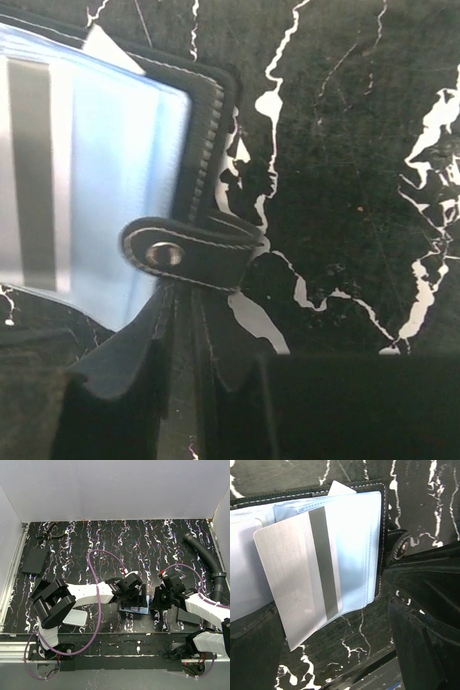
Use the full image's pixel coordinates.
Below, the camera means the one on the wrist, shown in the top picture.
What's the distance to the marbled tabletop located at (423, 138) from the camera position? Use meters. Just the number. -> 0.111
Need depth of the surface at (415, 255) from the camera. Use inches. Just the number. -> 4.9
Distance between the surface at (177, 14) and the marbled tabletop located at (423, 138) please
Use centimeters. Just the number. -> 6.9
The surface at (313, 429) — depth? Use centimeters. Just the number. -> 3.2
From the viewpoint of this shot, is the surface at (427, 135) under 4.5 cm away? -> No
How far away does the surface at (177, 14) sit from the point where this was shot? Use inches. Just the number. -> 4.7
